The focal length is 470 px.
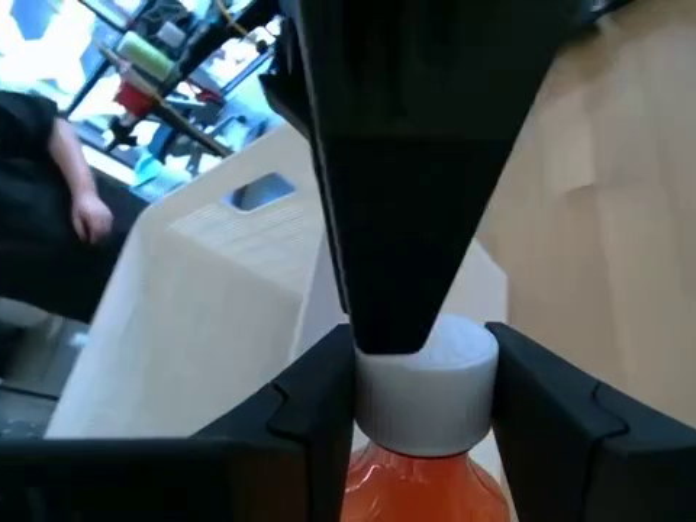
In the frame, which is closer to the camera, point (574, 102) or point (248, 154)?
point (248, 154)

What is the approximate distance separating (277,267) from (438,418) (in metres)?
0.414

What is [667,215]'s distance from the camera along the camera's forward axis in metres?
0.320

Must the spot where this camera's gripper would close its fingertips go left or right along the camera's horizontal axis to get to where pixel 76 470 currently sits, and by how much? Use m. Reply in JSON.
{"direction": "left", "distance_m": 0.037}

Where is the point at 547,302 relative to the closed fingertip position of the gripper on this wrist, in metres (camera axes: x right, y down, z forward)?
(0.140, 0.012, 0.251)

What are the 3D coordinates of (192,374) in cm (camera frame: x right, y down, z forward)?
(-14.8, 10.9, 45.6)

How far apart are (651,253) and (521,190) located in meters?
0.136

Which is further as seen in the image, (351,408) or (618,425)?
(351,408)

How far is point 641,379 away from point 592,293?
7.1cm

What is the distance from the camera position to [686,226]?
308mm

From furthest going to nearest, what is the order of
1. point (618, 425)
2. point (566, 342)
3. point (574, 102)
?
point (574, 102) → point (566, 342) → point (618, 425)

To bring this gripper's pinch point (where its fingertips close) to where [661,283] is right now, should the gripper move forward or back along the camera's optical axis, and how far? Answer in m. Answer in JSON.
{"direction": "forward", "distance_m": 0.196}

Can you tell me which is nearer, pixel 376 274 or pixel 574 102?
pixel 376 274

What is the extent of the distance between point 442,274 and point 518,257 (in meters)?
0.352

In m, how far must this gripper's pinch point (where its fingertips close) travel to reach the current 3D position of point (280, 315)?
0.425

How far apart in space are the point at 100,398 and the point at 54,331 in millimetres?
3907

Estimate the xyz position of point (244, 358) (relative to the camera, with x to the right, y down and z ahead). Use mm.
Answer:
(-106, 101, 490)

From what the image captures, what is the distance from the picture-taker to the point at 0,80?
4249 mm

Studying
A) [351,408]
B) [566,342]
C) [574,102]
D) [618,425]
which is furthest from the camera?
[574,102]

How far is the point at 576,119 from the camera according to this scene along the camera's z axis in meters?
0.413

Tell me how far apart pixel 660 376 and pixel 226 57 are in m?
3.856

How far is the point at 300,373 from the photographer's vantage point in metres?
0.078

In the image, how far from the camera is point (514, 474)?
86 mm

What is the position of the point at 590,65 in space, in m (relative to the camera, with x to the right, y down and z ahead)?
(0.229, -0.184, 0.426)

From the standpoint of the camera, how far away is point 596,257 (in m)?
0.345

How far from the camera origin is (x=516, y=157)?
1.469 ft

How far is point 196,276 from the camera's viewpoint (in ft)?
1.535
